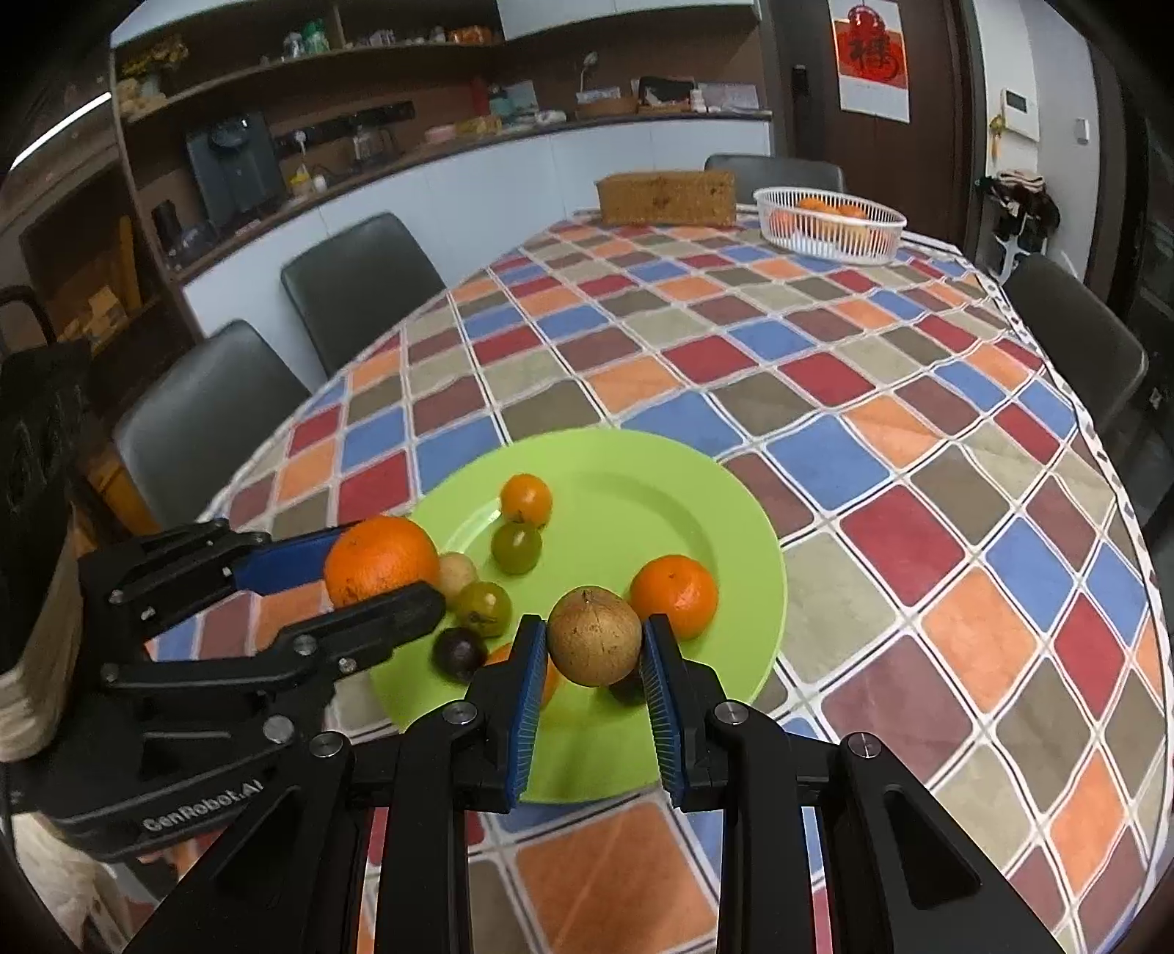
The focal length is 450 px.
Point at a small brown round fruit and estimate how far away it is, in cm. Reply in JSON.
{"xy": [593, 630], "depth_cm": 11.1}
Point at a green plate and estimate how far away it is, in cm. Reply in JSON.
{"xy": [633, 498], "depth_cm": 26.3}
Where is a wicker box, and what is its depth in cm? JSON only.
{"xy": [629, 197], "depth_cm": 68.4}
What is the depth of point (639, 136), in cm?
131.9
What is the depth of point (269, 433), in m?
0.667
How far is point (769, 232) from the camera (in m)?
0.606
